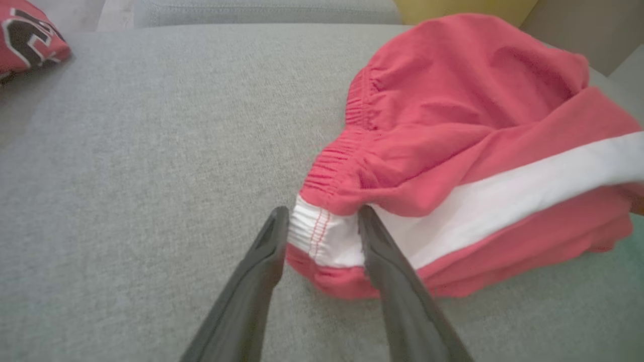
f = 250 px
**Question:** Tell me the distance between the camera and the garment located at (453, 126). A rough figure will do.
**Answer:** 5 in or so.

**Question:** Point (97, 312) is how far from the camera? A rough figure will do.
**Answer:** Roughly 4 in.

**Question:** Looking at this photo, would you say point (400, 165) is nearer to the camera than point (137, 162)?
**Answer:** yes

**Question:** Would you say point (582, 341) is behind point (332, 182), depth-wise, from the camera's view?
**Answer:** yes

**Question:** Distance of point (368, 224) from the lens? A rough figure will do.
**Answer:** Around 4 in.

**Question:** Where along the depth axis is point (66, 310), counting from the camera? A rough figure will do.
**Answer:** Approximately 4 in.

